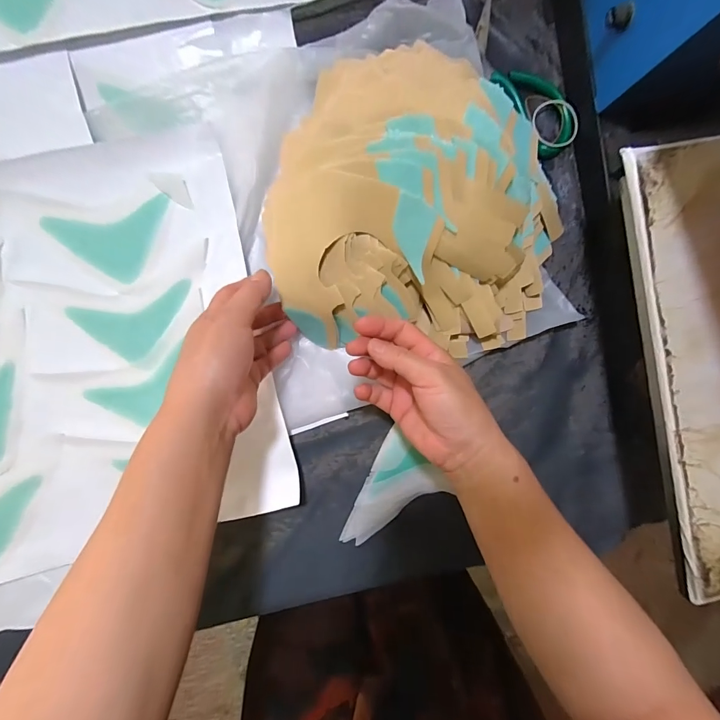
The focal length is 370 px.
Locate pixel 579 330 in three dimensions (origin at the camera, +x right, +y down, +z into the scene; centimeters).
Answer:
(24.4, -3.3, 41.5)

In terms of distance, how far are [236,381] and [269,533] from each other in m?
0.229

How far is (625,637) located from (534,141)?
0.436m

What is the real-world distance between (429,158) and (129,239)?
29.3cm

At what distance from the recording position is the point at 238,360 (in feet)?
0.842

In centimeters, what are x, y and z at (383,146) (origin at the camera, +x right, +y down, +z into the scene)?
(1.9, -17.0, 29.6)

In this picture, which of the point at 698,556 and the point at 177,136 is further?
the point at 177,136

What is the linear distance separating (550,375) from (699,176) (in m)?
0.213

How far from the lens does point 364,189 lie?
1.000 ft

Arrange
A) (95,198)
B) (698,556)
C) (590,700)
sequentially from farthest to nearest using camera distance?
(95,198) → (698,556) → (590,700)

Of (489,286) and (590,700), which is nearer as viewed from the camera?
(590,700)

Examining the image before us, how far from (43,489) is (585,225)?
0.628m

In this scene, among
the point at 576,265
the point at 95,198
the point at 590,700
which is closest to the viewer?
the point at 590,700

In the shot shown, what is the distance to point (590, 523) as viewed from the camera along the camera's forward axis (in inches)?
16.74

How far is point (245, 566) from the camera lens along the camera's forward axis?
40.1 cm

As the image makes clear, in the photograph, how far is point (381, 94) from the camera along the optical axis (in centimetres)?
31.0

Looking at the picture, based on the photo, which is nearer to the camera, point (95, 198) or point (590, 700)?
point (590, 700)

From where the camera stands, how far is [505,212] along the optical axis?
32.1 cm

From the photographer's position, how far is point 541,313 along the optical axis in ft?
1.323

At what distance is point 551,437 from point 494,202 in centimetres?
26.8

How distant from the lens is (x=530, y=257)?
0.383 metres

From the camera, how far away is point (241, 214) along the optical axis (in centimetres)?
36.2

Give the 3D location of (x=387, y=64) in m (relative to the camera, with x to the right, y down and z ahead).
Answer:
(0.024, -0.258, 0.325)
